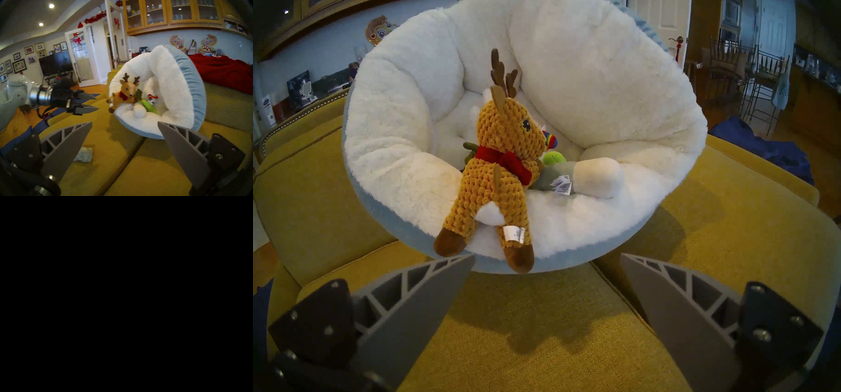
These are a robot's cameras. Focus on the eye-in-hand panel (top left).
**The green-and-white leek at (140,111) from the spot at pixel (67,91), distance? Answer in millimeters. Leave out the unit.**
275

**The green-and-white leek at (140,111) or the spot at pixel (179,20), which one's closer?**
green-and-white leek at (140,111)

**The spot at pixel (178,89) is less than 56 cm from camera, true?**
Yes.

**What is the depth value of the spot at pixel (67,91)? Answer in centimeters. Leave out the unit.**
31

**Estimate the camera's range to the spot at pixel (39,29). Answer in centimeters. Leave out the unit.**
295

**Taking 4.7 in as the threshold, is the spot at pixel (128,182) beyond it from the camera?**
Yes.

